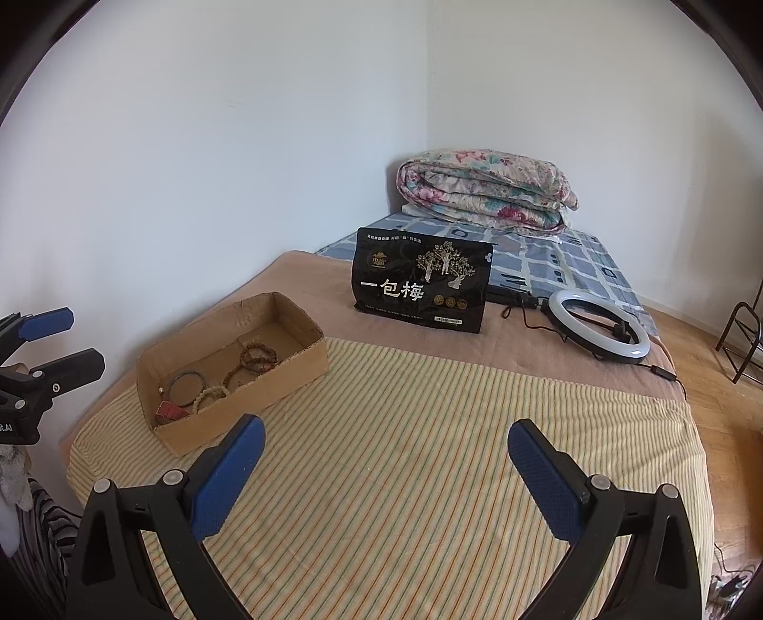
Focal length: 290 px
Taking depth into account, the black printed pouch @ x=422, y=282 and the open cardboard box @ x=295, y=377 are 0.260m apart.
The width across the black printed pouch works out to 0.153m.
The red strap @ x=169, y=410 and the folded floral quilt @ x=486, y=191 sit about 1.187m from each other.
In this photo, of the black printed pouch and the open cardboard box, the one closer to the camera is the open cardboard box.
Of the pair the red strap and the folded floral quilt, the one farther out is the folded floral quilt.
